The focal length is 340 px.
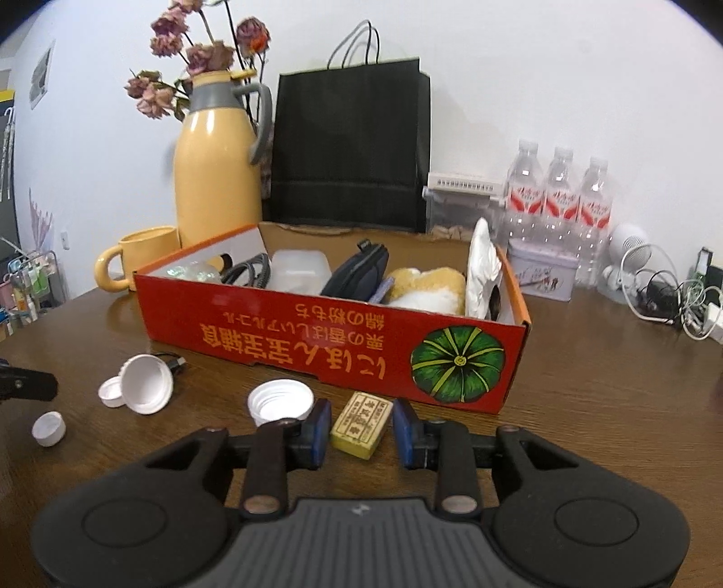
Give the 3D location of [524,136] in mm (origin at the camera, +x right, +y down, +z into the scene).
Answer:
(275, -321, 456)

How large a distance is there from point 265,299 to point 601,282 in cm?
55.1

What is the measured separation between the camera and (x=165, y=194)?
766 millimetres

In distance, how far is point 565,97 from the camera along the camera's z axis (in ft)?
1.287

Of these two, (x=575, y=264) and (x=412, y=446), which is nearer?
(x=412, y=446)

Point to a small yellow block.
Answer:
(360, 424)

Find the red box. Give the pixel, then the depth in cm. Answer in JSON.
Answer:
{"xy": [334, 339], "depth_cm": 22.1}

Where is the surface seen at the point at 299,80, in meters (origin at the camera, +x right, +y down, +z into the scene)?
(-0.104, -0.410, 0.446)

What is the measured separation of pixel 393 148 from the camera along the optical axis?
0.439m

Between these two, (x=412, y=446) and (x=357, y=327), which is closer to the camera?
(x=412, y=446)

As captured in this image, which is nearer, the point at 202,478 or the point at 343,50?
the point at 202,478

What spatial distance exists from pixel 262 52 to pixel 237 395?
0.469m

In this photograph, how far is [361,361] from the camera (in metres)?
0.224

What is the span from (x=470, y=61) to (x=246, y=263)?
1.669 feet

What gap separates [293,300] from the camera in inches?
8.47

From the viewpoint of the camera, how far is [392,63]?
1.244 feet

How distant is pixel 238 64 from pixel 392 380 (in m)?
0.593

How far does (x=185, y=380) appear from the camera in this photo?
23.8 centimetres

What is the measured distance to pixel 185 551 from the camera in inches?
1.54
